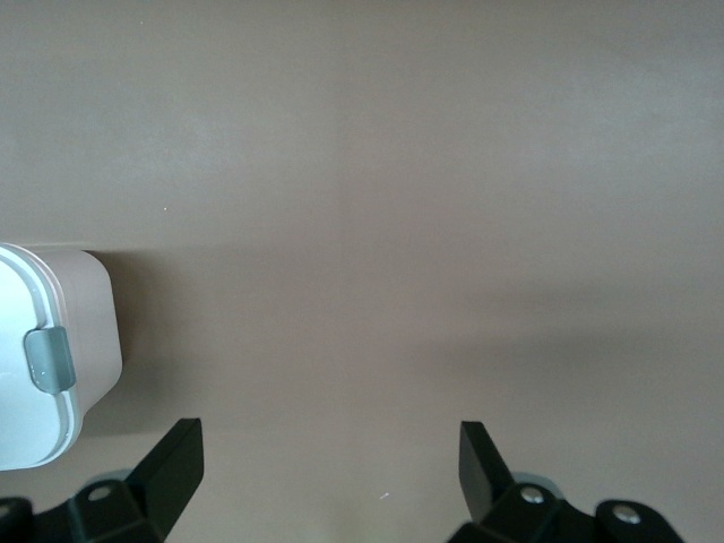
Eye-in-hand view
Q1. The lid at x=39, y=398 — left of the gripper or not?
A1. yes

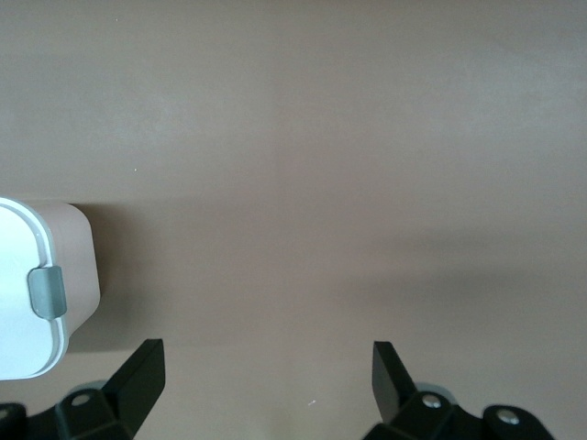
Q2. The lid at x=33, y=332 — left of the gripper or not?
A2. yes

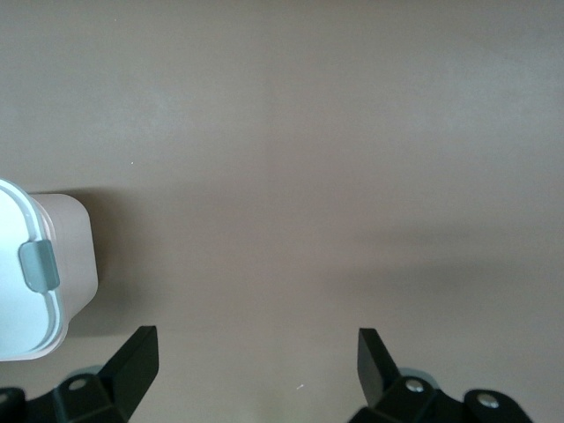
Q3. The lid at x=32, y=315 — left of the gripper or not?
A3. yes

